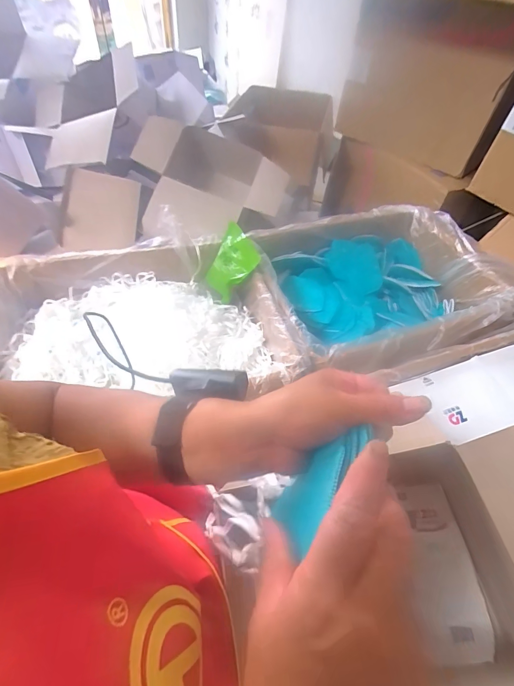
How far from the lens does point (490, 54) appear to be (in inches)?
38.44

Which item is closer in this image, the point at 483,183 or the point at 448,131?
the point at 483,183

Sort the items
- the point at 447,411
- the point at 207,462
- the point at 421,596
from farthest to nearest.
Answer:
the point at 447,411 > the point at 421,596 > the point at 207,462

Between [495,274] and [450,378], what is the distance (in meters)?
0.384

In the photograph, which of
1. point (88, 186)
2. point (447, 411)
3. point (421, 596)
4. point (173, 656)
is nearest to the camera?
point (173, 656)

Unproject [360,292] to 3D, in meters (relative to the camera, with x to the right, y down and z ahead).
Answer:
(0.298, -0.145, 0.967)

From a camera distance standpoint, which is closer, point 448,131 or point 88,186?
point 88,186

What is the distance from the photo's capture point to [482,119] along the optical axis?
1.179 m

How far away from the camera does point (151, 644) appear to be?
0.186 meters

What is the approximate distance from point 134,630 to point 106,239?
1218mm

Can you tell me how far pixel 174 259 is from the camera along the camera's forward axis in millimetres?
854

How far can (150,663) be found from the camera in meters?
0.179

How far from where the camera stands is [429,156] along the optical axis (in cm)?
139.7

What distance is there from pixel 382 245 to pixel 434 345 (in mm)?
433

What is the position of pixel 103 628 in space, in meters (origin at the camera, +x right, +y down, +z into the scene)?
(-0.078, 0.146, 0.173)

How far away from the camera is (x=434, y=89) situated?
1139 millimetres

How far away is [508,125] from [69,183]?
131.9 centimetres

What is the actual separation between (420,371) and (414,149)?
1182 millimetres

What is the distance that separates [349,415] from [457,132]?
1498 millimetres

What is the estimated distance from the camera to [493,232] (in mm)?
1086

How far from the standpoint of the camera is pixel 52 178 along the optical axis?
1150mm

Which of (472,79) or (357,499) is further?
(472,79)

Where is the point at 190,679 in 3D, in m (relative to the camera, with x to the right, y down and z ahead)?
(-0.038, 0.194, 0.194)
